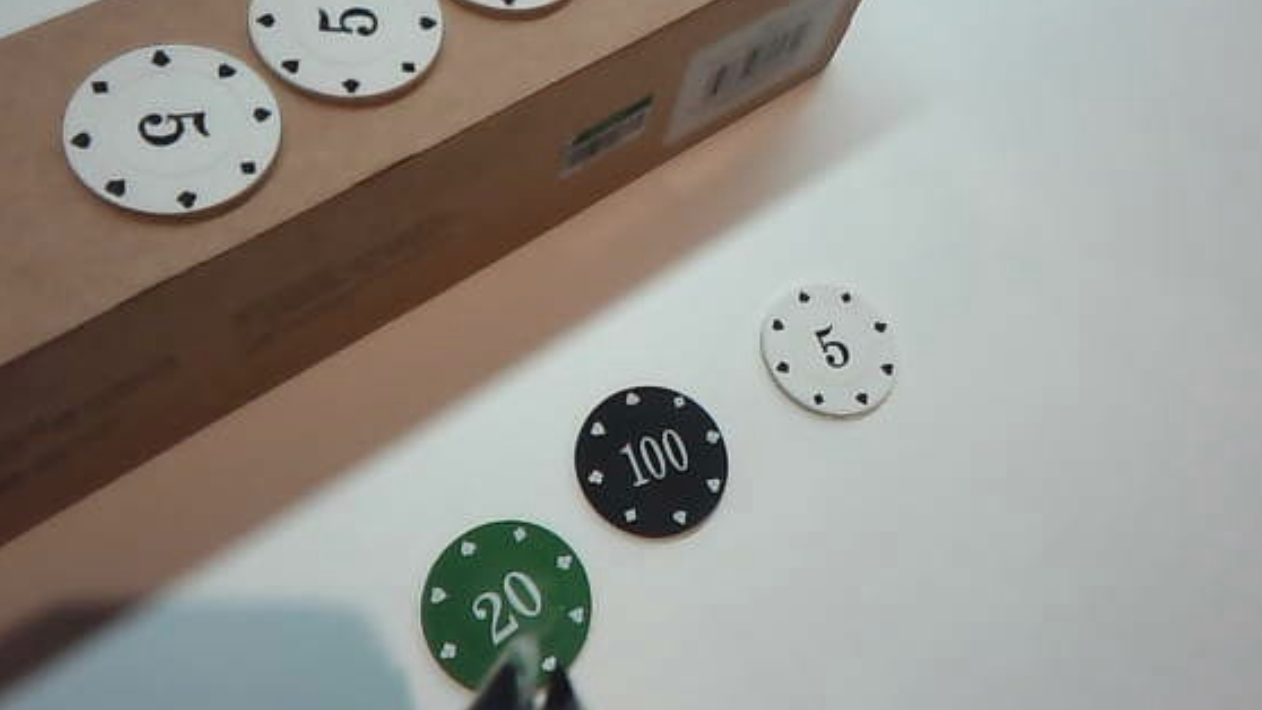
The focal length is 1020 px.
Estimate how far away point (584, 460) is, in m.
0.252
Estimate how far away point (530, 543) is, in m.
0.242
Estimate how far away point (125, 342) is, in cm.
19.1
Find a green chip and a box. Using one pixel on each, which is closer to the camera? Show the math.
Green chip: pixel (510, 579), depth ≈ 23.7 cm
Box: pixel (73, 331), depth ≈ 17.9 cm
Compare the depths: 17.9 < 23.7
Closer to the camera: box
